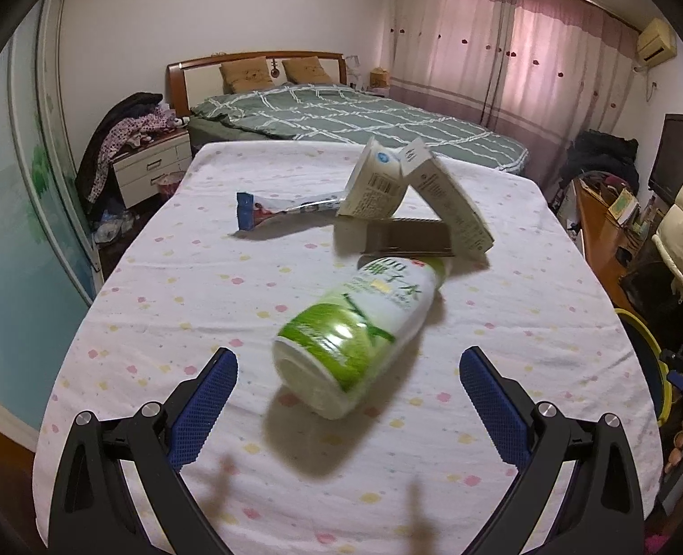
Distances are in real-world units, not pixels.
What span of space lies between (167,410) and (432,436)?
5.73 inches

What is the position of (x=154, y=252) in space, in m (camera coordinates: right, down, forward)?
(-0.195, -0.026, 0.238)

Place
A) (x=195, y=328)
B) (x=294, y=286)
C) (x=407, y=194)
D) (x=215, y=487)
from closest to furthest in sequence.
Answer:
(x=215, y=487)
(x=195, y=328)
(x=294, y=286)
(x=407, y=194)

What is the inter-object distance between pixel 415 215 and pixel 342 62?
10.353 feet

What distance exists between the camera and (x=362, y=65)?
2.680m

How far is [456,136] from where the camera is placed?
1431mm

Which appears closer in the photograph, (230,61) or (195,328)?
(195,328)

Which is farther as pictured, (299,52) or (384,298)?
(299,52)

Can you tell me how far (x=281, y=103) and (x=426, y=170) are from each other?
6.505 ft

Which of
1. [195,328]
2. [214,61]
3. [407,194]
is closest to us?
[195,328]

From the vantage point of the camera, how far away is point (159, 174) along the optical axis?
149.2 centimetres

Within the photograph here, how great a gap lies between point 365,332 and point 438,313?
0.107 meters

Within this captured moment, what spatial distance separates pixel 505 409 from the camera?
0.229ft

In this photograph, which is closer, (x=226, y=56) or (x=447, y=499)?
(x=447, y=499)

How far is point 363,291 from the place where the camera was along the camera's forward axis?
151 mm

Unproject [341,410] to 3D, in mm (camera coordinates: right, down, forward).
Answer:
(0, 65, 124)

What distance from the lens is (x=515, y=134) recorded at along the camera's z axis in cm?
213.6

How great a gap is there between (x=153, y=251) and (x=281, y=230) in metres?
0.143

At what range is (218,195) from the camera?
1.052ft

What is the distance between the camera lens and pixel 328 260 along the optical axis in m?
0.248

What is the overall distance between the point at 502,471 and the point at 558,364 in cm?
11.6

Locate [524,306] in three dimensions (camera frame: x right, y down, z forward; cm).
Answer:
(17.9, 2.9, 22.4)

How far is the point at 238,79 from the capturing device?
5.492 ft
